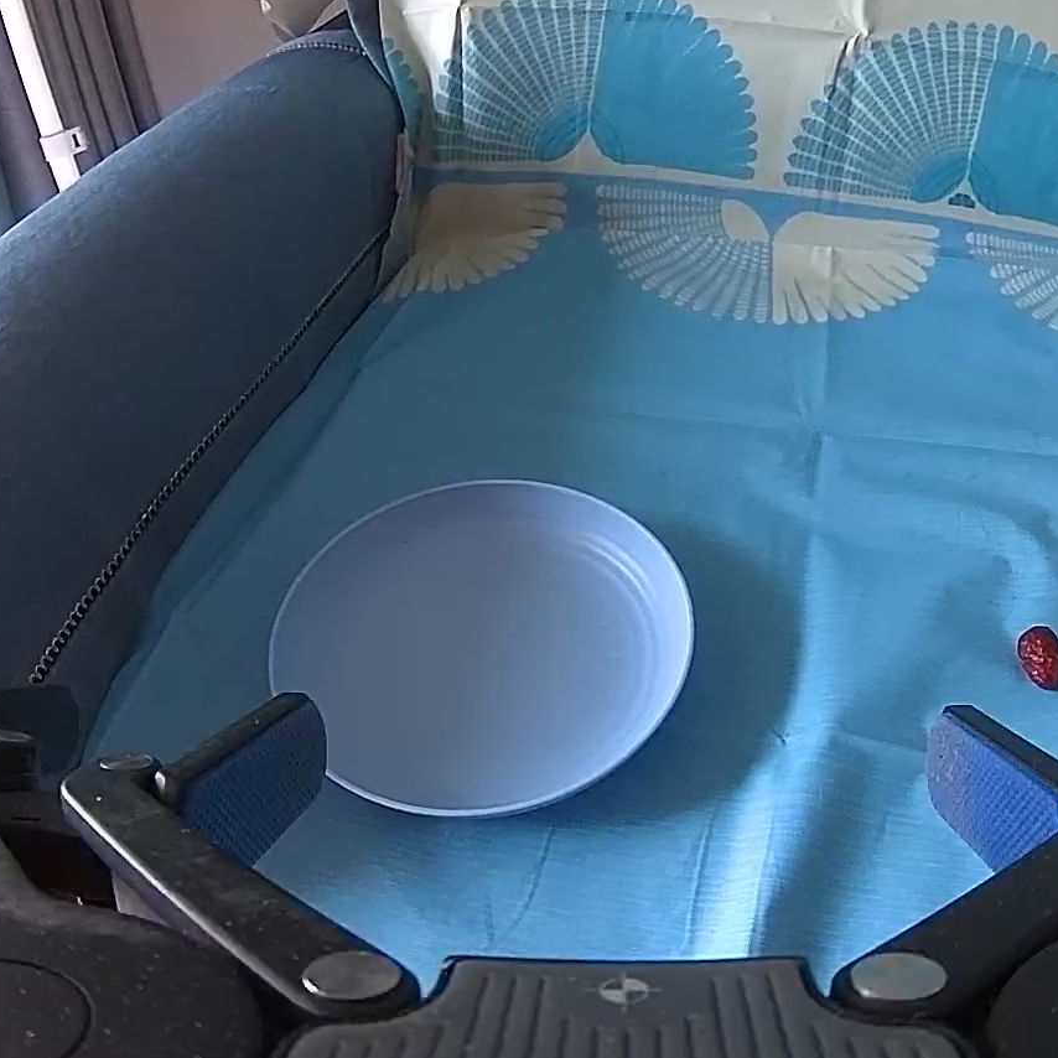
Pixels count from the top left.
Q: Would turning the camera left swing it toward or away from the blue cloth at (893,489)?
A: Away from
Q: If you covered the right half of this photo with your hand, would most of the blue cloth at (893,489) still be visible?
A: No
